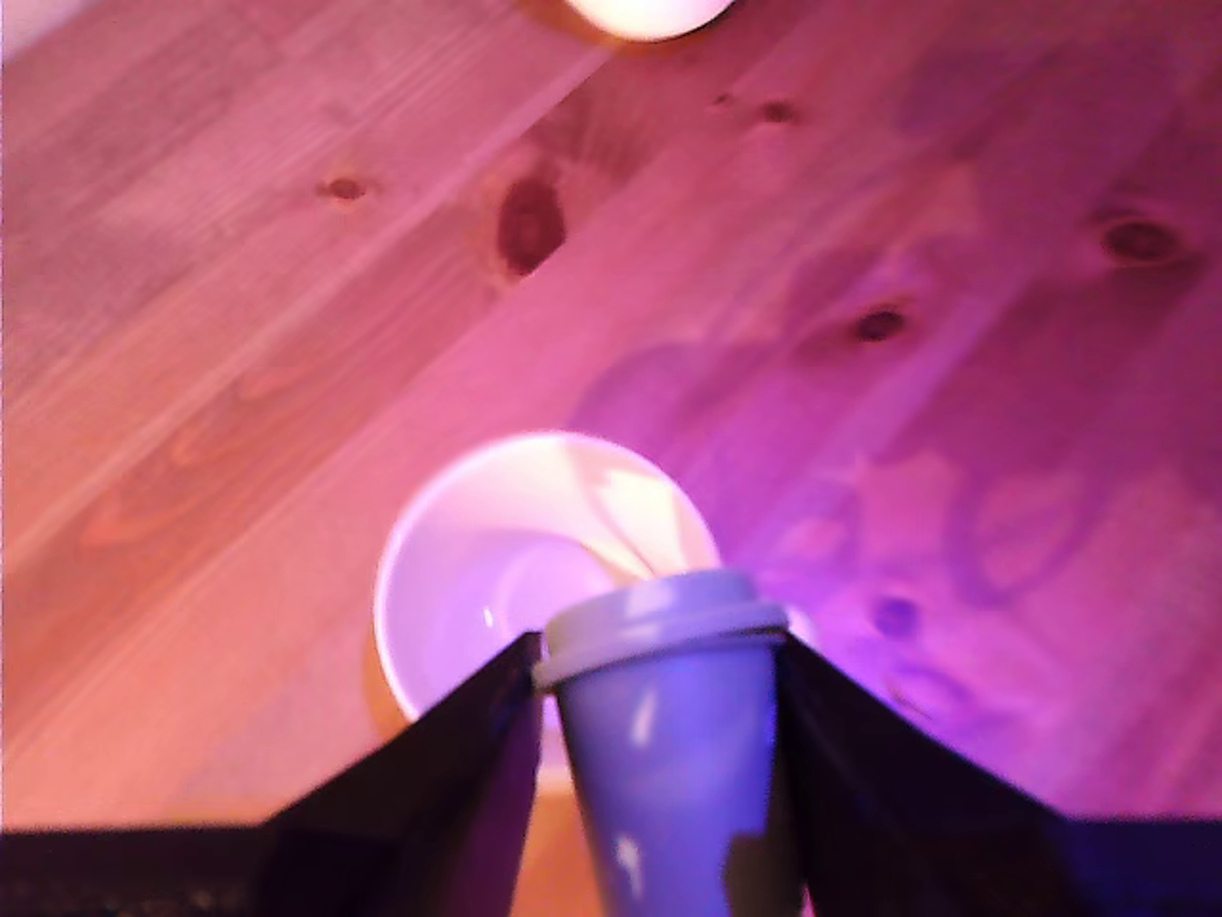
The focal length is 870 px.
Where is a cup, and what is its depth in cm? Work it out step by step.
Location: (659, 673)
Edge pixels: (568, 753), (776, 741)
Size in pixels = √((776 - 568)² + (753 - 741)²) = 208 px
Physical size ≈ 2.5 cm
Depth = focal length · physical size / size in pixels = 870 · 2.5 / 208 = 10.5 cm
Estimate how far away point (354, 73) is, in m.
0.36
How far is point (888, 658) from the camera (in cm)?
27.4
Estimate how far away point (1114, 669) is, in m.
0.27
